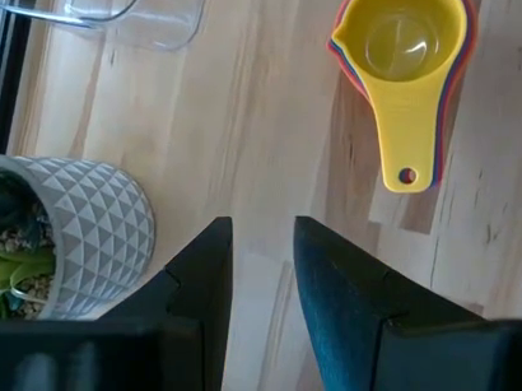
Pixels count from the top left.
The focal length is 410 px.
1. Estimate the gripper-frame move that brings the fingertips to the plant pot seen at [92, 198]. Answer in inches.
left: 4.3; down: 2.7; forward: 6.8
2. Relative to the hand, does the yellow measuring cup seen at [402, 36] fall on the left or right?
right
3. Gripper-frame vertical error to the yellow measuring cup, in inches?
up: 1.7
